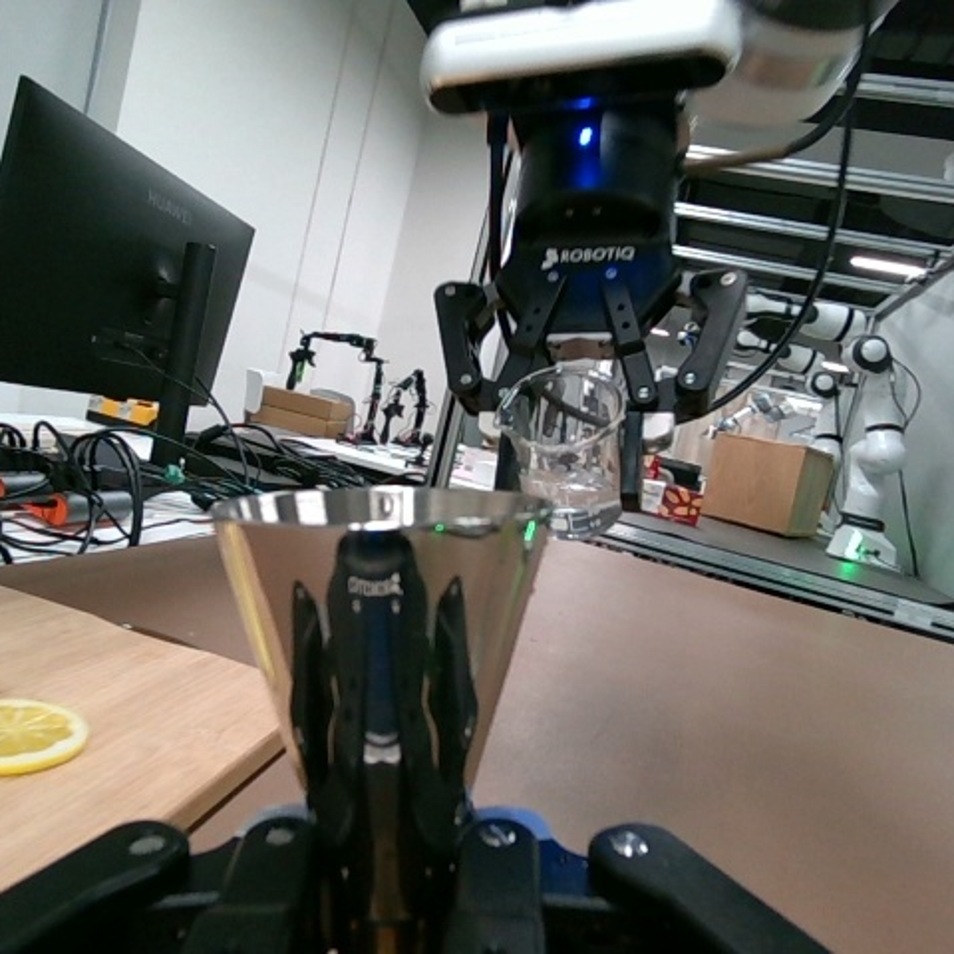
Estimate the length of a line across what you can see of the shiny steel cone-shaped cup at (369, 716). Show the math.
Actual size: about 5.8 cm
Edges: (360, 909), (381, 488)
Apparent size = sqrt((381 - 360)^2 + (909 - 488)^2) = 422 px
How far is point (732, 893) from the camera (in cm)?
10.2
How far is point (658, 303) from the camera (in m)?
0.321
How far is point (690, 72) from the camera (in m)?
0.270
